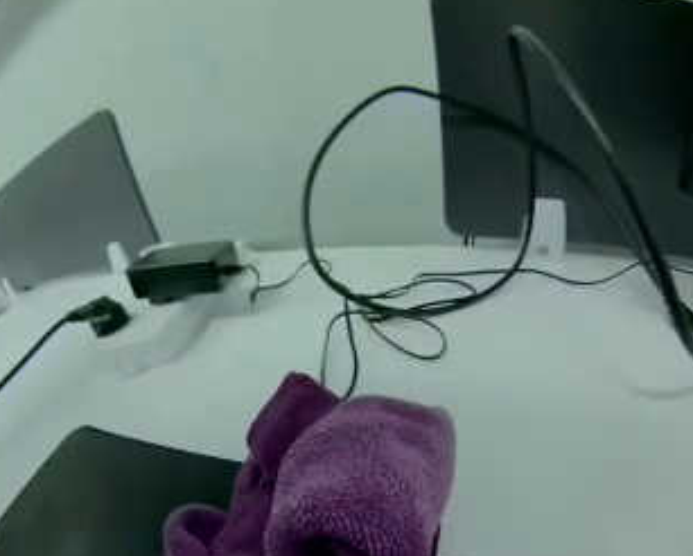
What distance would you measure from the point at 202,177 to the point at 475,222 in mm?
638

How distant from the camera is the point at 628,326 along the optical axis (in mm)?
211

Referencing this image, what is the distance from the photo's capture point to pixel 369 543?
0.060 m

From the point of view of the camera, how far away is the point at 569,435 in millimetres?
138

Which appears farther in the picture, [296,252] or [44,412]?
[296,252]

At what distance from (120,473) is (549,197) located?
0.408 metres

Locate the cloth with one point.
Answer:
(355, 478)

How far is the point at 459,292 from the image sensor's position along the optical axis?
28.5cm

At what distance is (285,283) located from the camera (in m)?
0.359

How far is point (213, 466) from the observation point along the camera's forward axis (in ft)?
0.488

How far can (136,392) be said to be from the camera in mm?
229

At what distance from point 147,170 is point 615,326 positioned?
947 mm

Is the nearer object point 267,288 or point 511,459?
point 511,459

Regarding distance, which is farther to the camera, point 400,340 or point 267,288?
point 267,288

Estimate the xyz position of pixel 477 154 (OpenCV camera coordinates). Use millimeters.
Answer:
(122, -122, 324)

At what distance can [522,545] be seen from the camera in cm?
9.4

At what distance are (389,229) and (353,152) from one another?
15.7 centimetres

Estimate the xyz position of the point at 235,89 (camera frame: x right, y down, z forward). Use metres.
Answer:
(-0.209, -0.373, 0.654)
